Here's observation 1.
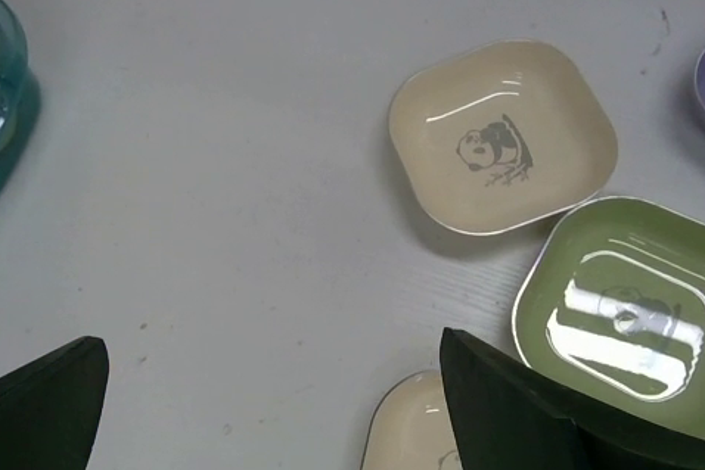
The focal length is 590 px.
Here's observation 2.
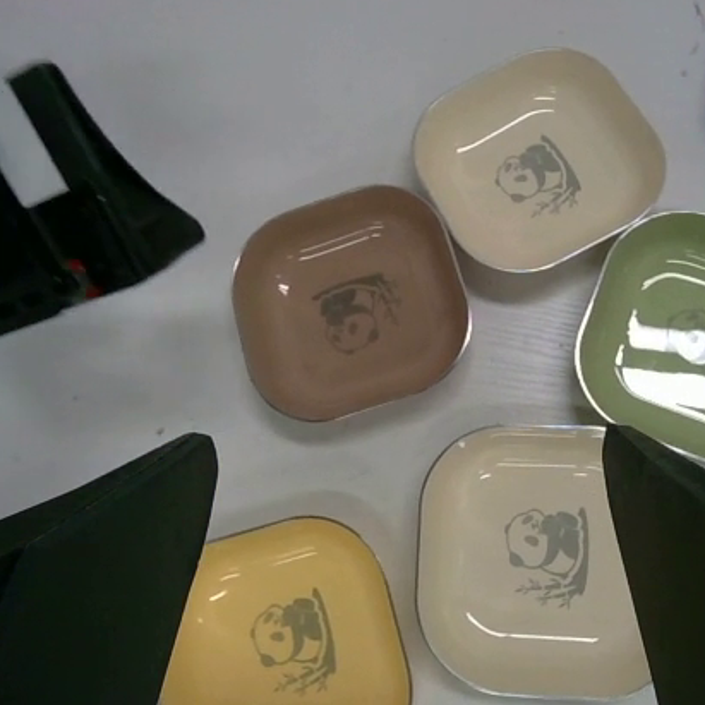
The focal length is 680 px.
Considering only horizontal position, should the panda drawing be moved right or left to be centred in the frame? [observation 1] Left.
